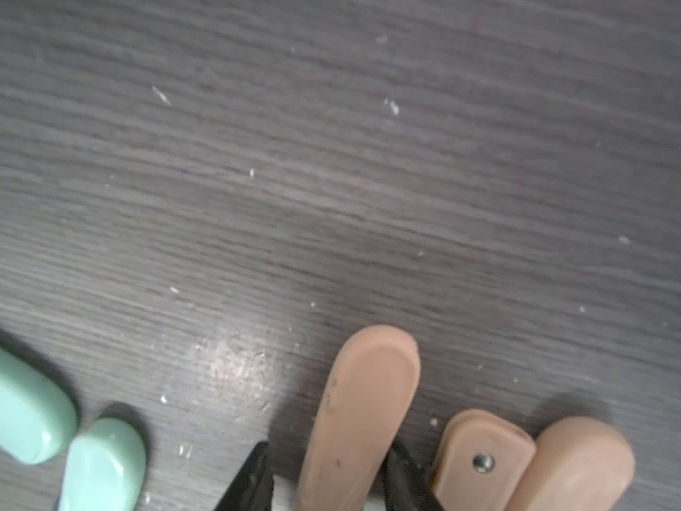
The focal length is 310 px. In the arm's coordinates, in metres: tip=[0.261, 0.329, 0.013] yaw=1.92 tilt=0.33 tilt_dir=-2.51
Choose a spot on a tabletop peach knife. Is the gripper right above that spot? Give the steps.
Tabletop peach knife: pixel (363, 394)
Going straight down, the gripper lands at: (339, 456)
Offset right in the picture: about 0.007 m
Offset up in the picture: about 0.026 m
Picture right, in the arm's axes = (cos(yaw), sin(yaw)) = (cos(1.92), sin(1.92)) = (-0.342, 0.940)
Picture up, in the arm's axes = (-sin(yaw), cos(yaw)) = (-0.940, -0.342)
Move = offset right * picture right + offset up * picture up = 0.007 * (-0.342, 0.940) + 0.026 * (-0.940, -0.342) = (-0.027, -0.002) m
New position = tip + move = (0.261, 0.329) + (-0.027, -0.002) = (0.234, 0.327) m
Length of the move = sqrt((-0.027)^2 + (-0.002)^2) = 0.027 m
Lined up (within 0.02 m)? 0.027 >= 0.02, so no
